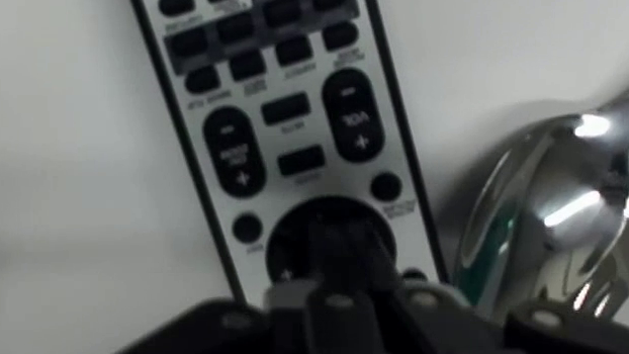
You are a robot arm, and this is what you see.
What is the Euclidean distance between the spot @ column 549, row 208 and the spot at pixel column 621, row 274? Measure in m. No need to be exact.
~0.04 metres
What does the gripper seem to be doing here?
Reaching for a remote control
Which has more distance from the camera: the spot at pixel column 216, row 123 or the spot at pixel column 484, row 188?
the spot at pixel column 484, row 188
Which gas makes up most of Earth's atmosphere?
Nitrogen
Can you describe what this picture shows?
A dark gripper is over a silver remote control with black buttons on a white surface, with a shiny metallic object at the right.
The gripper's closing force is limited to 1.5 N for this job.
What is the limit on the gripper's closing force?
1.5 N
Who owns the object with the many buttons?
The photo can't tell us that
